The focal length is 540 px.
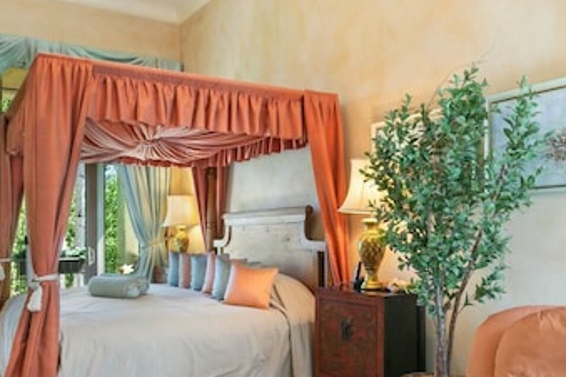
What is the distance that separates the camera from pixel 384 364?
127 inches

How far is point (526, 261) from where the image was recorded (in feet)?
10.2

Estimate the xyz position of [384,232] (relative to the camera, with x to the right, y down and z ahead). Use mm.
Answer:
(583, 268, 3212)

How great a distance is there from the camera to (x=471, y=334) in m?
3.37

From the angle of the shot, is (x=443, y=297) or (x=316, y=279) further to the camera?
(x=316, y=279)

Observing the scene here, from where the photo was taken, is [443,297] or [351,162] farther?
[351,162]

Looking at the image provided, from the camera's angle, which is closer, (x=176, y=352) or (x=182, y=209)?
(x=176, y=352)

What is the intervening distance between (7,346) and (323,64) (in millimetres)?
3245

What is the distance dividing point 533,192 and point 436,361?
1.06 metres

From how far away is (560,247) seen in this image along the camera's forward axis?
297cm

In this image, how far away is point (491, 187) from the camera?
288 centimetres

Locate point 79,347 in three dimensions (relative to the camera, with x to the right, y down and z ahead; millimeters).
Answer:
(-1172, 918, 2907)

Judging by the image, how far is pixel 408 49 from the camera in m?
3.84

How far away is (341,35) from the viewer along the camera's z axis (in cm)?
440

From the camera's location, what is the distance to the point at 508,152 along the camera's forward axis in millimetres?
2831

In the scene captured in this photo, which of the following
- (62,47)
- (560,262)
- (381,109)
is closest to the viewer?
(560,262)

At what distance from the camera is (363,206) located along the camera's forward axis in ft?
12.1

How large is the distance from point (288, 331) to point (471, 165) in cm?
168

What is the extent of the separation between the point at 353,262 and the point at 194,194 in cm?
259

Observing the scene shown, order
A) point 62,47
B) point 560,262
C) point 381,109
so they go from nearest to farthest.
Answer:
point 560,262
point 381,109
point 62,47

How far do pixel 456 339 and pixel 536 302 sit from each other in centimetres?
59

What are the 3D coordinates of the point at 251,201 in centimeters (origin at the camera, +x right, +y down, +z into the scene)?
(-32, 13, 523)

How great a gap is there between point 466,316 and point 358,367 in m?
0.74
